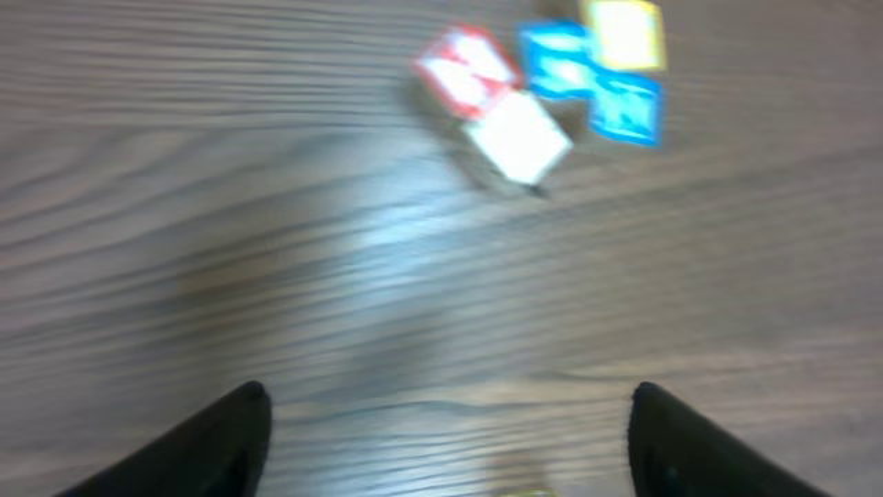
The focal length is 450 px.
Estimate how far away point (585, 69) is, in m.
0.192
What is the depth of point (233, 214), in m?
0.187
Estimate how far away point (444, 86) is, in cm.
17.8
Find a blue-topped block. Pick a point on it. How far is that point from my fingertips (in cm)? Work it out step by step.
Where the fingertips would meet: at (439, 408), depth ≈ 9.5 cm
Blue-topped block: at (627, 105), depth ≈ 19.7 cm
Ahead = object depth - fingertip depth = 19.7 - 9.5 = 10.2 cm
Right of the fingertips ≈ 8.2 cm
Down from the fingertips ≈ -9.8 cm
Total distance = sqrt(ahead^2 + right^2 + down^2) = sqrt(10.2^2 + 8.2^2 + (-9.8)^2) = 16.3 cm
